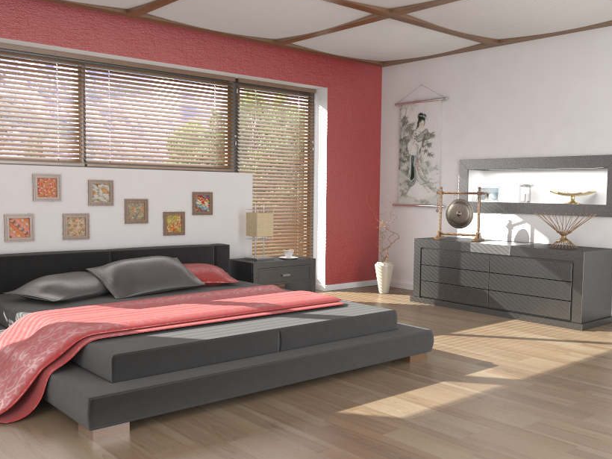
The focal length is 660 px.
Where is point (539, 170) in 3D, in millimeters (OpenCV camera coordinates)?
(2188, -552, 6129)

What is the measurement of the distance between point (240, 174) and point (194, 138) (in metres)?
0.53

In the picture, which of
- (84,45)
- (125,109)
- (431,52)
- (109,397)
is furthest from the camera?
(431,52)

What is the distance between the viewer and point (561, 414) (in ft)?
10.1

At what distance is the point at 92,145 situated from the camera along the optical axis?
18.1 feet

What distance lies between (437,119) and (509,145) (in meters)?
0.89

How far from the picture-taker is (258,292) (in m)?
4.56

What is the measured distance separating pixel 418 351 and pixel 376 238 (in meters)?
3.43

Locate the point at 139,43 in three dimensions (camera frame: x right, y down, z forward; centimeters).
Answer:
(-136, -152, 549)

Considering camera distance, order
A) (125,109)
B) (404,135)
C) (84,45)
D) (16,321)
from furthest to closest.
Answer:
1. (404,135)
2. (125,109)
3. (84,45)
4. (16,321)

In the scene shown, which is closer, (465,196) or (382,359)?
(382,359)

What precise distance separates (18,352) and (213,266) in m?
2.03

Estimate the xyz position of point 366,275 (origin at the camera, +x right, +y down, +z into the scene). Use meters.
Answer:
(0.68, 0.51, 7.31)

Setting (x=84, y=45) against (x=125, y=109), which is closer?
(x=84, y=45)

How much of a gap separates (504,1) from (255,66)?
251 cm

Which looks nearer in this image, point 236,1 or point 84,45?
point 236,1

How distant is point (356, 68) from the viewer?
7.06 metres

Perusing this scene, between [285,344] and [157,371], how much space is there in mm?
747

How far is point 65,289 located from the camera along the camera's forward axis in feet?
14.0

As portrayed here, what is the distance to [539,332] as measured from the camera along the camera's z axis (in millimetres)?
4917

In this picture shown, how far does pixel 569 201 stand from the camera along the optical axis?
5.76 meters

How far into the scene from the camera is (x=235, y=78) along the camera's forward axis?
20.8 ft

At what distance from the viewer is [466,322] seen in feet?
17.4
